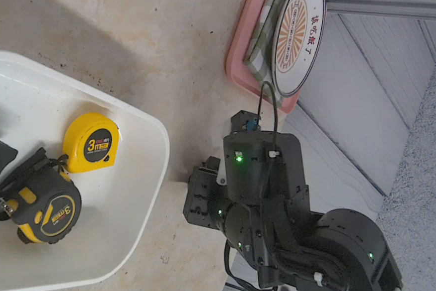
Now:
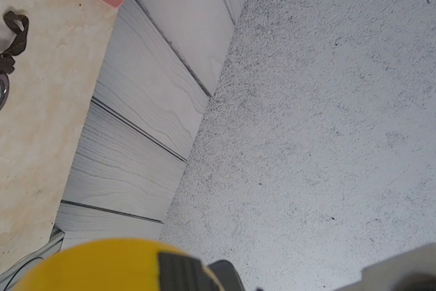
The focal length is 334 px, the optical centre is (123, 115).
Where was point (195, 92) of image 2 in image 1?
[369, 191]
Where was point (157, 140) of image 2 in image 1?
hidden
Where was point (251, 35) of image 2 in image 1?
[431, 139]
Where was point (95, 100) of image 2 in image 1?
hidden
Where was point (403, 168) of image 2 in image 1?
out of view
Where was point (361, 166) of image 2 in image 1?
out of view
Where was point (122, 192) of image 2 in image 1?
hidden
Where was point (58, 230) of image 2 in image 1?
out of view
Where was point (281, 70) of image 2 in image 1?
out of view
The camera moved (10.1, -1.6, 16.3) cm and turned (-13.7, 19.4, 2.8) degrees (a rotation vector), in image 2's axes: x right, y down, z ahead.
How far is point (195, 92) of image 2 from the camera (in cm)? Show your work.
In image 1: (369, 191)
Lens distortion: small, but non-square pixels can throw off triangulation
Estimated depth ~ 61.9 cm
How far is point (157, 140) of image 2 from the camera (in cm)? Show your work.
In image 1: hidden, so can't triangulate
Estimated depth ~ 64.9 cm
